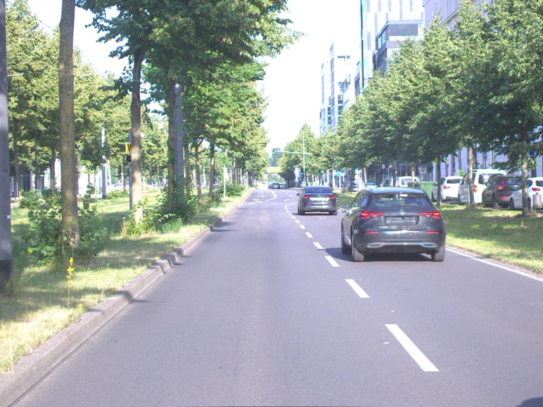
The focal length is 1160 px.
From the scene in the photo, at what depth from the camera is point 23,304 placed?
43.5ft

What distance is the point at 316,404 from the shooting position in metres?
7.98

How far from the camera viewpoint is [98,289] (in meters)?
14.6

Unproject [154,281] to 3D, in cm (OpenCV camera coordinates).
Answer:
(-169, 113, 1689)

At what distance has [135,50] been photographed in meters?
28.3

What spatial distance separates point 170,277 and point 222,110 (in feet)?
99.3

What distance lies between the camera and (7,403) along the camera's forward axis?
7505mm

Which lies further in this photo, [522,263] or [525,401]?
[522,263]

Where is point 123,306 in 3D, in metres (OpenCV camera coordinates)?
(-1.68, 1.16, 13.24)

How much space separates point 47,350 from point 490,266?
42.5 ft

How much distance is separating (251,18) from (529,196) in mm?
24720

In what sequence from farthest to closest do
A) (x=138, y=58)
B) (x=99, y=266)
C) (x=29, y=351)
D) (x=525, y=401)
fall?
(x=138, y=58) > (x=99, y=266) > (x=29, y=351) > (x=525, y=401)

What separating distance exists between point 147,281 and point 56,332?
578cm

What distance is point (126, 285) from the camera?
1512 cm

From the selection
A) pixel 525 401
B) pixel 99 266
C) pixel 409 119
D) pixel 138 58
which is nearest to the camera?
pixel 525 401

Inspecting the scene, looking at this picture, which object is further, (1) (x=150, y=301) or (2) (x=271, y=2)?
(2) (x=271, y=2)

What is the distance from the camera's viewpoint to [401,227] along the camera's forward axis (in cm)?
2102

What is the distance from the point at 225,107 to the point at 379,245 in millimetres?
27866

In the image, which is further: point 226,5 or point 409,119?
point 409,119

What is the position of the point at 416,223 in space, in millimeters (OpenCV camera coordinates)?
(2616, 351, 20945)

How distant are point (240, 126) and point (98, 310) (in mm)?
47667

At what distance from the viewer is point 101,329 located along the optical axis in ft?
38.1

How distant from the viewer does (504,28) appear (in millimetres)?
39387
